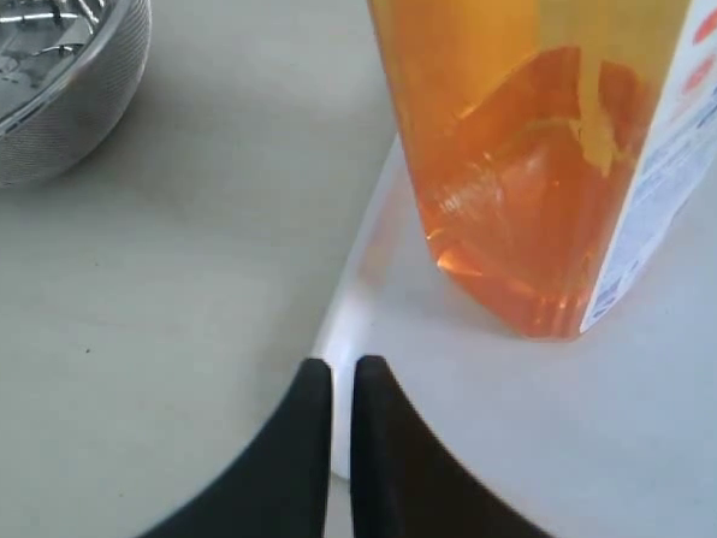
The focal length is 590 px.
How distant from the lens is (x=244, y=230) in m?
0.30

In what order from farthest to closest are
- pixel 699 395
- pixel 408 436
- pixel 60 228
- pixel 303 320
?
1. pixel 60 228
2. pixel 303 320
3. pixel 699 395
4. pixel 408 436

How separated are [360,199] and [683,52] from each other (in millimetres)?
209

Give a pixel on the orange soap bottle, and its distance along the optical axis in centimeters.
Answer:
(528, 158), 14.8 centimeters

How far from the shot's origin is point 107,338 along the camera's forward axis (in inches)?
11.49

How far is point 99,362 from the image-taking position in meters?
0.29

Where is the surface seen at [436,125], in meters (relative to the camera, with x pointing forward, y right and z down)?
(0.165, 0.022, -0.040)

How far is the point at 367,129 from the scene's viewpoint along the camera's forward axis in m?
0.32

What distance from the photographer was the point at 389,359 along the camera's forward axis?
0.853 ft

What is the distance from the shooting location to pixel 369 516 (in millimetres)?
77

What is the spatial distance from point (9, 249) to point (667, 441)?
0.33 metres

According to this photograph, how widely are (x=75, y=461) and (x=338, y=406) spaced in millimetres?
121

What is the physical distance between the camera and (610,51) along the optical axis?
0.10 metres

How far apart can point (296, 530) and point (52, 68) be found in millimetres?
350

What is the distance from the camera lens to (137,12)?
299 mm

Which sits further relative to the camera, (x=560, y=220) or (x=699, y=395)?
(x=699, y=395)

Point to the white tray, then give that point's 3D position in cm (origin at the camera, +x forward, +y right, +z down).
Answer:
(636, 435), at (23.0, 10.4, 6.2)

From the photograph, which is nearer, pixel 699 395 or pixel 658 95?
pixel 658 95

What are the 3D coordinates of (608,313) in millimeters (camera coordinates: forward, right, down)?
(251, 103, 18)
